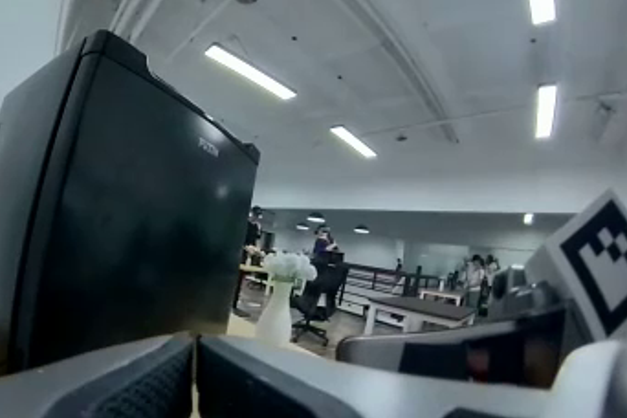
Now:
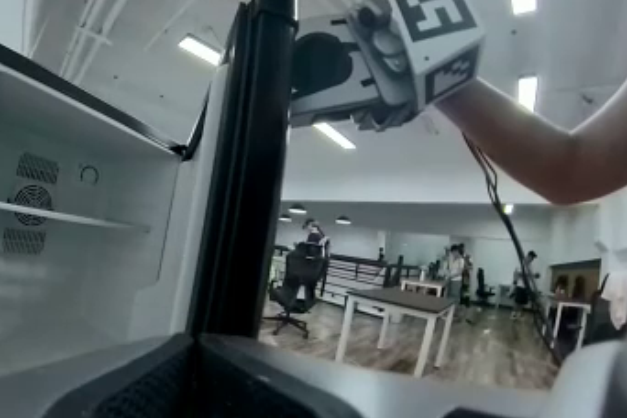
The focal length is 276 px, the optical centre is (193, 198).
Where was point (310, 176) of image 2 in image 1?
[329, 184]
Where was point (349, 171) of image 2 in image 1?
[368, 179]
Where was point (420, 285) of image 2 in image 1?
[439, 294]
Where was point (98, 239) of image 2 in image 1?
hidden
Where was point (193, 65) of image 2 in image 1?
[218, 72]
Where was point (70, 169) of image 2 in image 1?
hidden
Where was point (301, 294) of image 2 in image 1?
[322, 302]
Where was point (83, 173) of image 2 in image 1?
hidden
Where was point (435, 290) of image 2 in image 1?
[454, 300]
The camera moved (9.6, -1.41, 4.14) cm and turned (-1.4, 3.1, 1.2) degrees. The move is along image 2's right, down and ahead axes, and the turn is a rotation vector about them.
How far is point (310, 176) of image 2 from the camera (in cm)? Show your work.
In image 1: (329, 184)
Lens distortion: too large to triangulate
Estimated depth ≈ 519.6 cm
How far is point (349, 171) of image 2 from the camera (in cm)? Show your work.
In image 1: (368, 179)
Lens distortion: too large to triangulate
Estimated depth ≈ 494.8 cm
